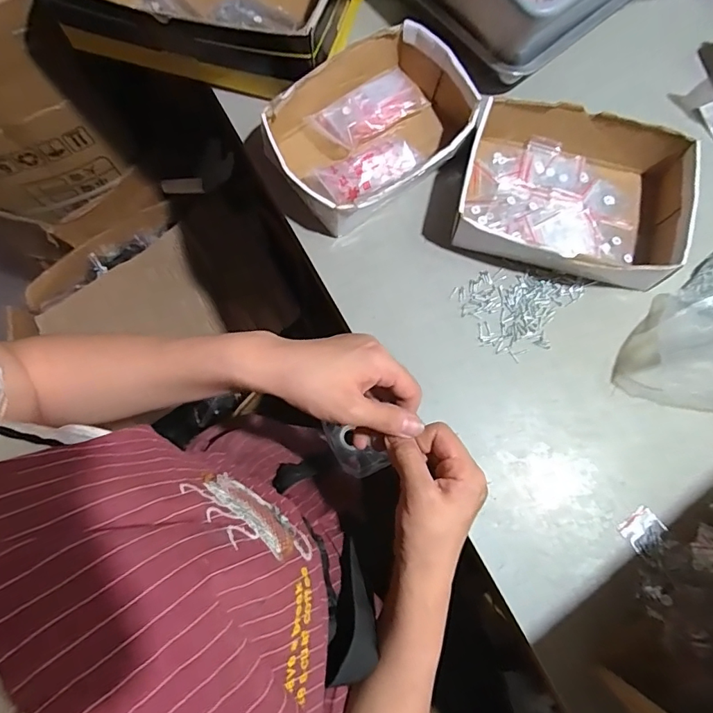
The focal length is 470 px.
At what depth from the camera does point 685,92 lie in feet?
2.03

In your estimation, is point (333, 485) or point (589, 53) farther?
point (589, 53)

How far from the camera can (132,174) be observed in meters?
0.96

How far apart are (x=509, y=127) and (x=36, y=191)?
870 millimetres

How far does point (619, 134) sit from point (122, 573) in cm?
63.7

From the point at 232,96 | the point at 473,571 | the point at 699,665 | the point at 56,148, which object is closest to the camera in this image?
the point at 699,665

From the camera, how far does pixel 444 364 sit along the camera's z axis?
20.95 inches

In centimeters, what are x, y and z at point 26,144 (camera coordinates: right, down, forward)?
(-56.0, -35.9, 80.5)

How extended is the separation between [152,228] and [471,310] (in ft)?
2.73

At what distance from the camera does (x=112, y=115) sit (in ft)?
3.52

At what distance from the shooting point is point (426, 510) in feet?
1.10

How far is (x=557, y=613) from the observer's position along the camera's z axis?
0.46m

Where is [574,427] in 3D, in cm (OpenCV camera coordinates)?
(23.7, 7.7, 51.0)

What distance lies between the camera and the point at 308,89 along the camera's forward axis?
0.56 m

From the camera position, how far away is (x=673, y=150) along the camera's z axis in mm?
540

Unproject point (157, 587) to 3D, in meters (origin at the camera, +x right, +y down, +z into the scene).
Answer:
(-0.085, 0.098, 0.202)

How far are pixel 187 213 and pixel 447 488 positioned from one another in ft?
3.06

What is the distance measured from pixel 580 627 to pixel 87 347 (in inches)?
20.02

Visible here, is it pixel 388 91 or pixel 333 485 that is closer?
pixel 333 485

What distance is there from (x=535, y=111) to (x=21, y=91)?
0.75 m

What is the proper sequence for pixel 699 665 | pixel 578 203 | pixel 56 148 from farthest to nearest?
pixel 56 148, pixel 578 203, pixel 699 665

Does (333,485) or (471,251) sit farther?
(471,251)

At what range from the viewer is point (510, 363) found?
52.7 cm
